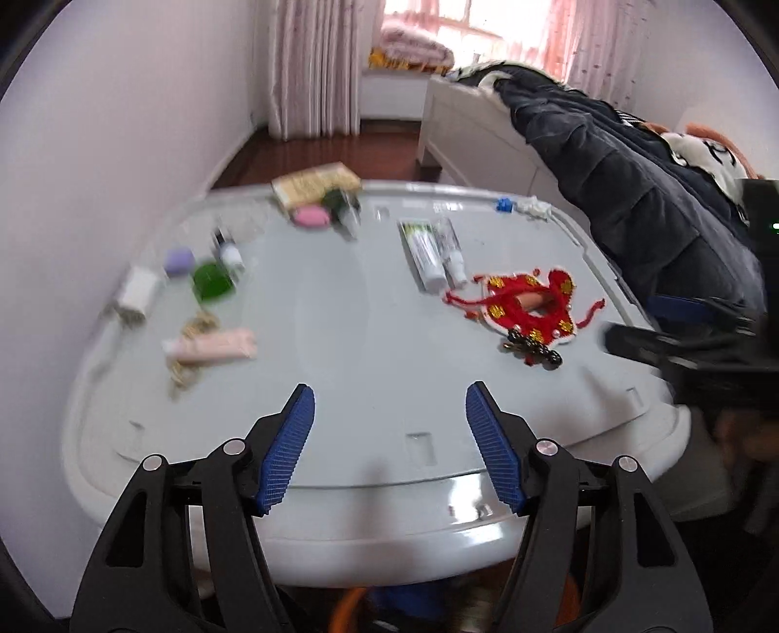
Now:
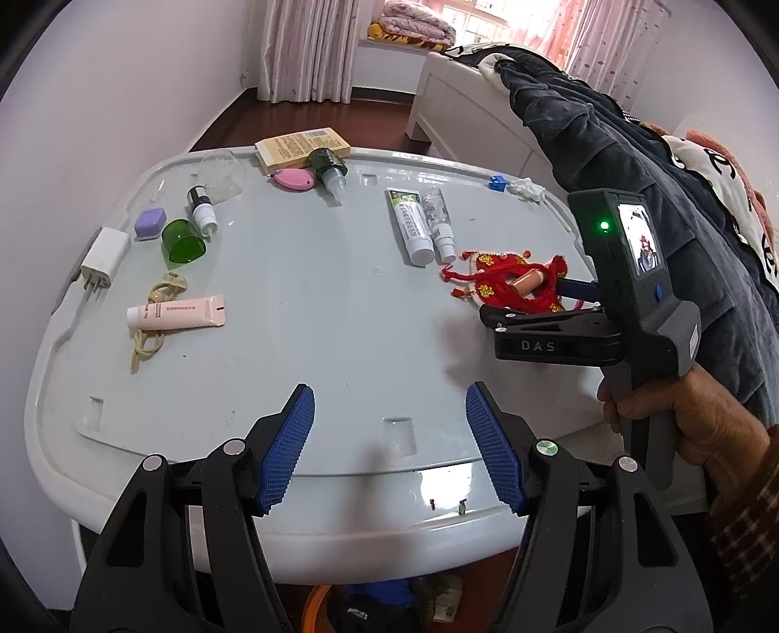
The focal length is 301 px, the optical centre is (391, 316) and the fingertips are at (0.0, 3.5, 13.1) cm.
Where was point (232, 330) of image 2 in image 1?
[264, 360]
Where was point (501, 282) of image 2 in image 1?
[512, 302]
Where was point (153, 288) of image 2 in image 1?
[187, 323]
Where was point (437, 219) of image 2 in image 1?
[448, 246]
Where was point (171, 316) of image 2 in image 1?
[206, 349]
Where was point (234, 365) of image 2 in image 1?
[267, 391]
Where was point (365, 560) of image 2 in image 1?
[382, 563]
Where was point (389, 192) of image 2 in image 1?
[401, 224]
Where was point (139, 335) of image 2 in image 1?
[177, 366]
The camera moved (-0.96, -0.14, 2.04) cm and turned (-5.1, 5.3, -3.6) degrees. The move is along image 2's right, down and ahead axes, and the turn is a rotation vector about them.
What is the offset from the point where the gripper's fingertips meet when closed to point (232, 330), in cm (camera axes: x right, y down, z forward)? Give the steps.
Same point in image 1: (264, 360)
Lens distortion: too large to triangulate
Depth by eye ≈ 19.3 cm
Right of the camera ≈ -11.3 cm
Down from the camera ≈ 1.0 cm
From the fingertips = (right, down, depth) - fingertips = (-11.3, 1.0, 19.3) - (0.0, 3.5, 13.1) = (-11.3, -2.5, 6.2) cm
If I closed now, would that point be between the fingertips? no
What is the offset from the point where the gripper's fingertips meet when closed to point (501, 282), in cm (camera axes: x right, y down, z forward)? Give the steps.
Same point in image 1: (512, 302)
Lens distortion: small
With the camera's turn undone = (512, 302) rotated by (5.1, -5.3, 3.6) degrees = (483, 282)
Disparity in x = 483 - 501 = -18 px
Pixels from centre = 483 - 391 = 92 px
Depth = (focal length × move right - pixels from centre × move ahead) / disparity = (301 × (-0.96) - 92 × 2.04) / (-18) = (-288.96 - 187.68) / (-18) = -476.64 / (-18) = 26.5 cm
Right of the camera ≈ 10.2 cm
Down from the camera ≈ -3.2 cm
From the fingertips = (right, down, depth) - fingertips = (10.2, -3.2, 26.5) - (0.0, 3.5, 13.1) = (10.2, -6.7, 13.4) cm
If I closed now, would that point be between the fingertips? no
